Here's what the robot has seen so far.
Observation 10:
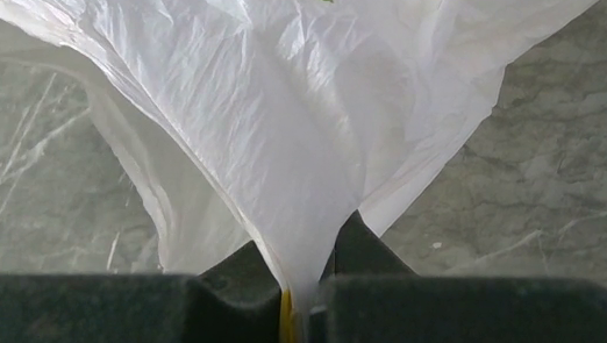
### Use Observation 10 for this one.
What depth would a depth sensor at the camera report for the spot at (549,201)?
approximately 216 millimeters

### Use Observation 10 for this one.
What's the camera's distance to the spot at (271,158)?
approximately 93 millimeters

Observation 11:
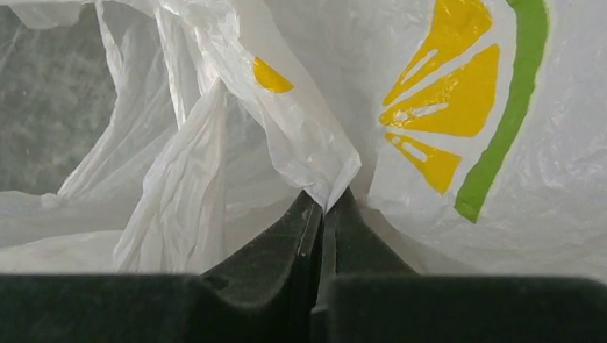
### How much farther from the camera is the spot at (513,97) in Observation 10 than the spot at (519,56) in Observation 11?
58 millimeters

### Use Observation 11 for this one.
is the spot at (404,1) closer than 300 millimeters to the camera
yes

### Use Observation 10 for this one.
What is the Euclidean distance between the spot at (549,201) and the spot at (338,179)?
approximately 155 millimeters

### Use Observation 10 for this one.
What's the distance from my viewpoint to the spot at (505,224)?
approximately 223 millimeters

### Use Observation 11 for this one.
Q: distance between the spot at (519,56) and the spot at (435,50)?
approximately 32 millimeters

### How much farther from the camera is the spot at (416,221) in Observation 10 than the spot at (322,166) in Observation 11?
99 millimeters

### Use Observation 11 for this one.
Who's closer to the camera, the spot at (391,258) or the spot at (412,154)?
the spot at (391,258)

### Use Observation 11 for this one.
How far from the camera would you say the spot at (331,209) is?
approximately 119 millimeters

